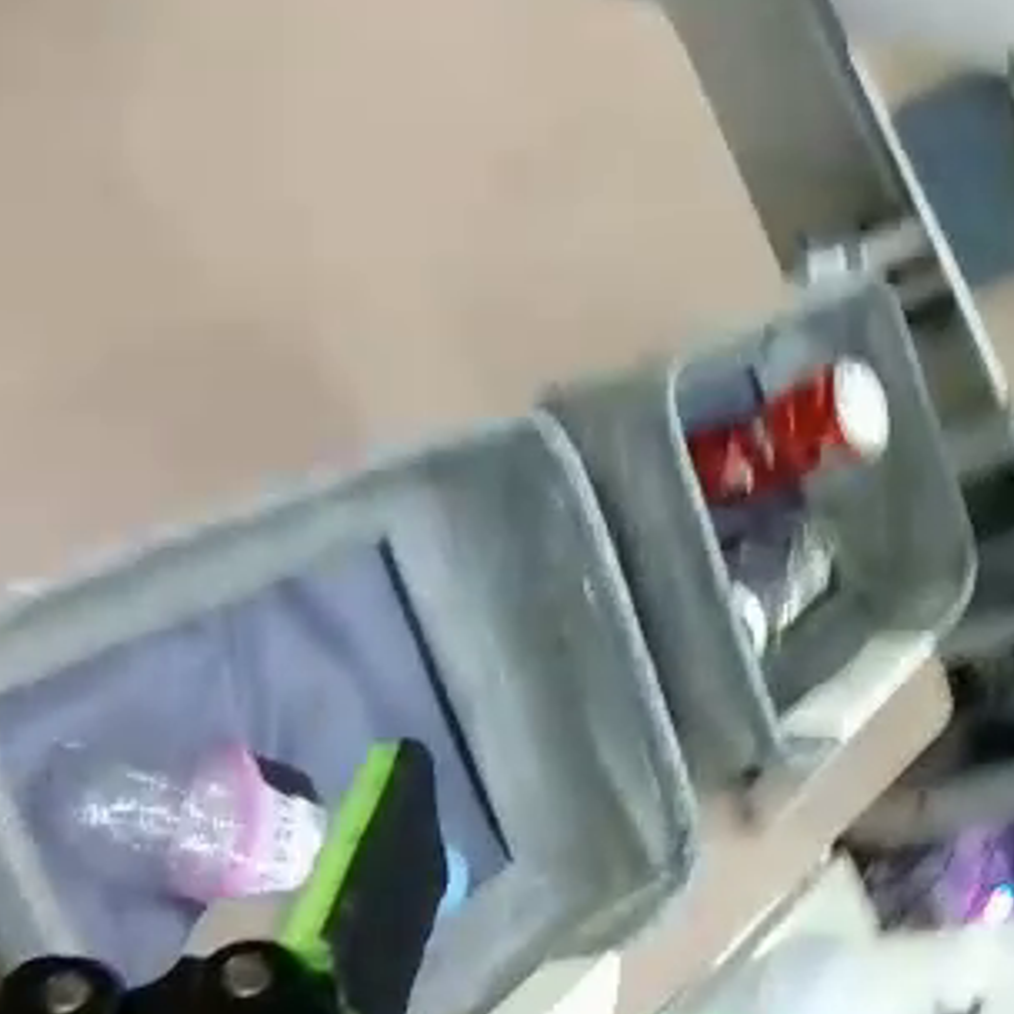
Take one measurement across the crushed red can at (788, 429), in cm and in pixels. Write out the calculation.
Physical size ≈ 5.1 cm
Edge pixels: (777, 396), (805, 478)
Size in the image = √((805 − 777)² + (478 − 396)²) = 87 px
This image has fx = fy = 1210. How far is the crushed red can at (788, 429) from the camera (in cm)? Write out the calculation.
Distance from the camera = focal length × physical size / size in the image = 1210 × 5.1 / 87 = 70.9 cm
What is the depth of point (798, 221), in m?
2.881
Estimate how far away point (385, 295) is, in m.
0.598
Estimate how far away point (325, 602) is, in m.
0.509
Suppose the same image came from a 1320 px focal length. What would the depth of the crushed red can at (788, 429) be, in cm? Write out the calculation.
Distance from the camera = focal length × physical size / size in the image = 1320 × 5.1 / 87 = 77.4 cm
